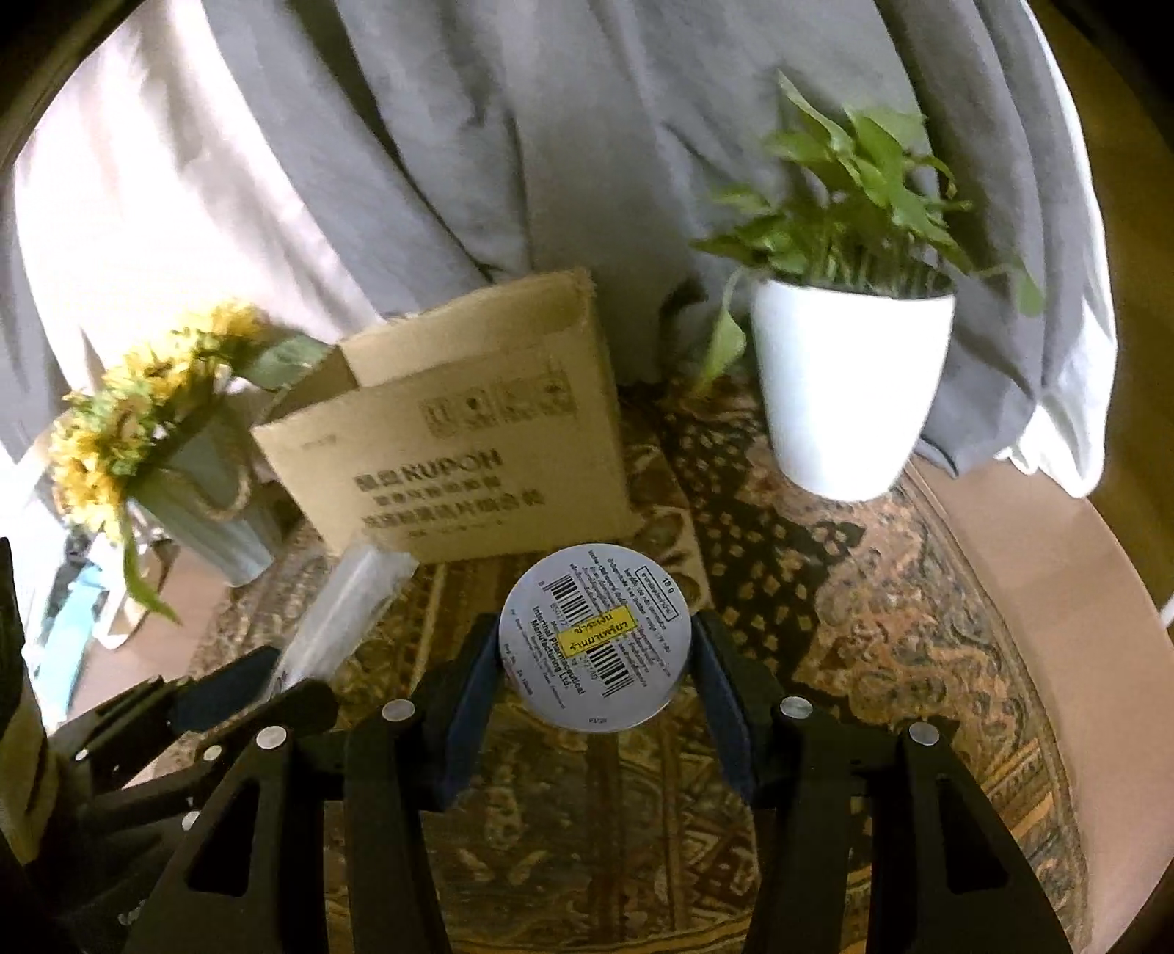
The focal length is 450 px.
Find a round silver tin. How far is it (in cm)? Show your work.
Position in the image: (594, 638)
Edge pixels: (499, 637), (690, 637)
Size in pixels = 690 - 499 = 191 px
Physical size ~ 4.6 cm
Distance from the camera = focal length * physical size / size in pixels = 450 * 4.6 / 191 = 10.8 cm
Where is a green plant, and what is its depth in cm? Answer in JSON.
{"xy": [851, 382], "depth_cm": 21.5}
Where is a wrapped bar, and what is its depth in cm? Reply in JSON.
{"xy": [344, 609], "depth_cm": 11.5}
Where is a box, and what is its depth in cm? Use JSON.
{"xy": [469, 456], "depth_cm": 24.9}
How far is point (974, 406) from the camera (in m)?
0.246
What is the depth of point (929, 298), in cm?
18.1
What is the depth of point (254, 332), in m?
0.312
